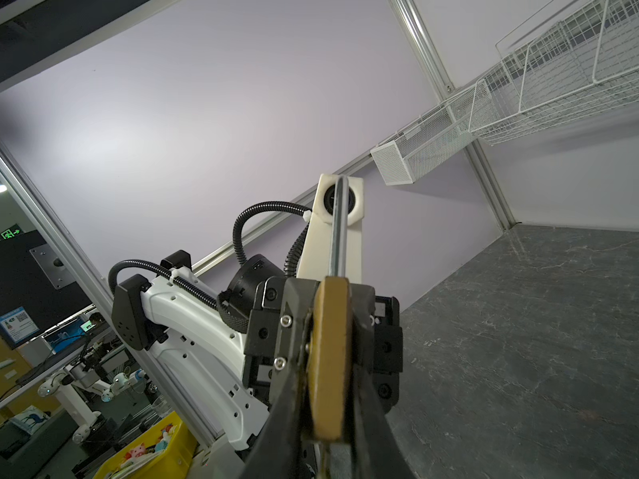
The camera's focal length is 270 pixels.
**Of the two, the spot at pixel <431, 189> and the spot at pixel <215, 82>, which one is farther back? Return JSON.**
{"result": "spot at pixel <431, 189>"}

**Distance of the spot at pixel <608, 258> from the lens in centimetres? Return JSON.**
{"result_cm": 49.0}

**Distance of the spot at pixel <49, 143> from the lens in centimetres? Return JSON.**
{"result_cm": 62.6}

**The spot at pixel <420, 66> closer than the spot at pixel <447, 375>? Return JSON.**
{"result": false}

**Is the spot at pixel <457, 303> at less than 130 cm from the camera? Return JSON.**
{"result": true}

